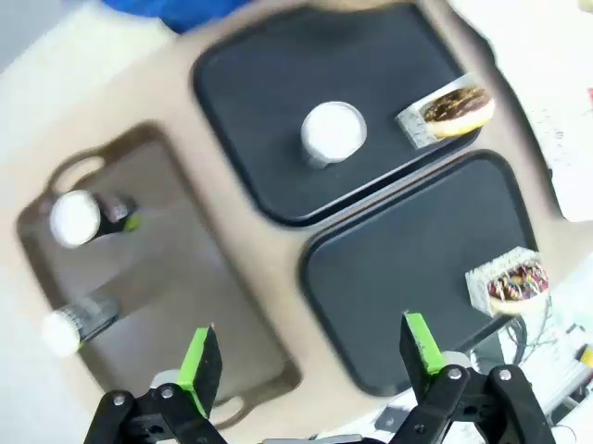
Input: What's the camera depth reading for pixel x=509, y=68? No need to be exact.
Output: Roughly 36 cm from the viewpoint.
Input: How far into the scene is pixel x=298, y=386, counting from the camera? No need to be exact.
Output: 41 cm.
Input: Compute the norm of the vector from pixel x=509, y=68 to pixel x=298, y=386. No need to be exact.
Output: About 52 cm.
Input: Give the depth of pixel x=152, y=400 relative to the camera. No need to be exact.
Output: Around 9 cm.
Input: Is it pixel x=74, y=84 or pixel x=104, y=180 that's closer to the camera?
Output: Pretty sure it's pixel x=104, y=180.
